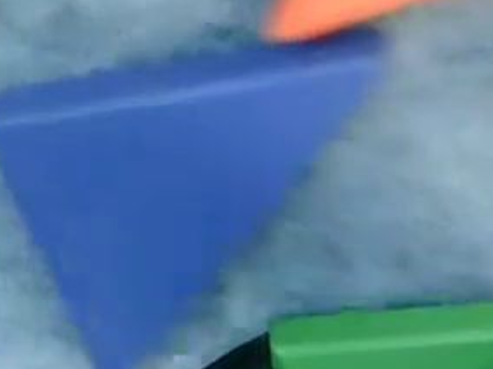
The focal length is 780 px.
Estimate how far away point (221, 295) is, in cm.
11.7
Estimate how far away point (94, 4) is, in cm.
8.9
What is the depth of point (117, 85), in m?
0.090
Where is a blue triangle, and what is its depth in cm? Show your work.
Pixel: (144, 170)
Edge pixels: (40, 250), (364, 94)
Apparent size = √((364 - 40)² + (250 - 94)²) = 360 px
Physical size ≈ 4.5 cm
Distance from the camera = focal length × physical size / apparent size = 780 × 4.5 / 360 = 9.8 cm
